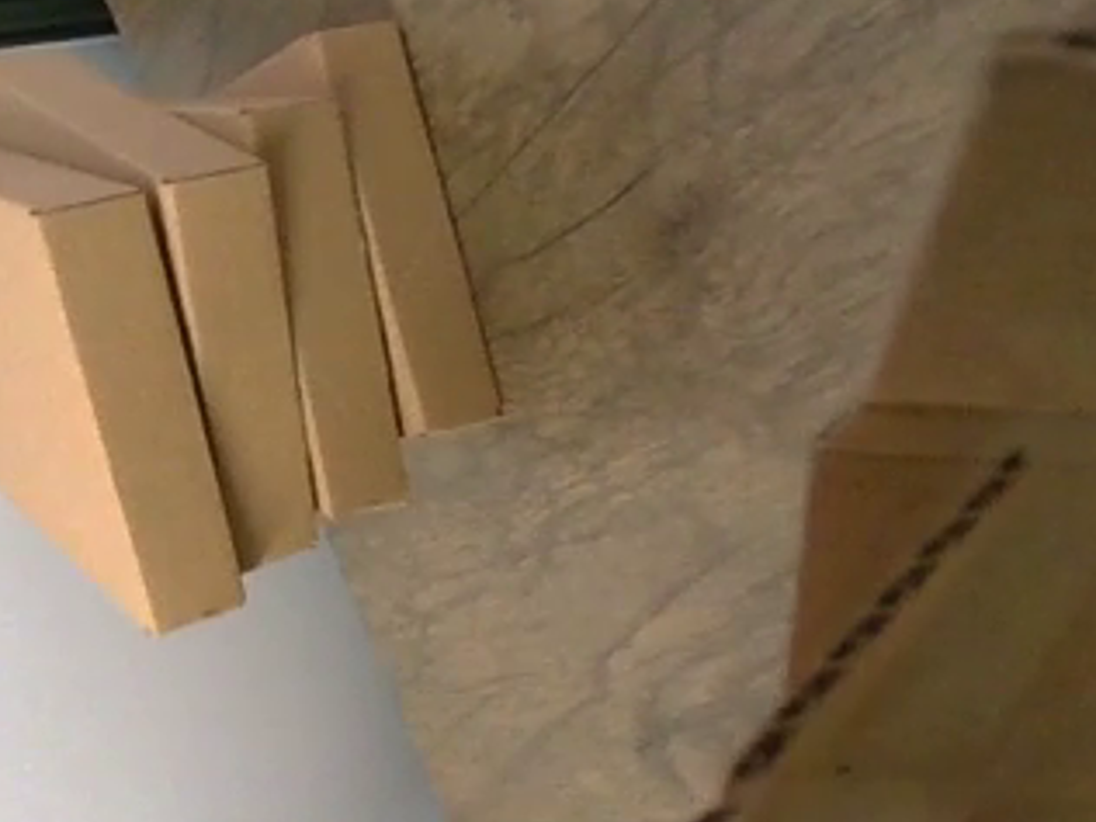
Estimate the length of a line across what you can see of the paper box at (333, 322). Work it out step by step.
Real size: about 13.5 cm
Edge pixels: (254, 102), (397, 497)
Apparent size = sqrt((397 - 254)^2 + (497 - 102)^2) = 420 px
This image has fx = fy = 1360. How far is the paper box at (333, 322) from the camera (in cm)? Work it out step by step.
Depth = focal length * real size / apparent size = 1360 * 13.5 / 420 = 43.7 cm
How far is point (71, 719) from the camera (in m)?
0.630
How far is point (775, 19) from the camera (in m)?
0.310
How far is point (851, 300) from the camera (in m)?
0.320
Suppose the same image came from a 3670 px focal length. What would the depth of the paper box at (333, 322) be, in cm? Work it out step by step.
Depth = focal length * real size / apparent size = 3670 * 13.5 / 420 = 118.0 cm
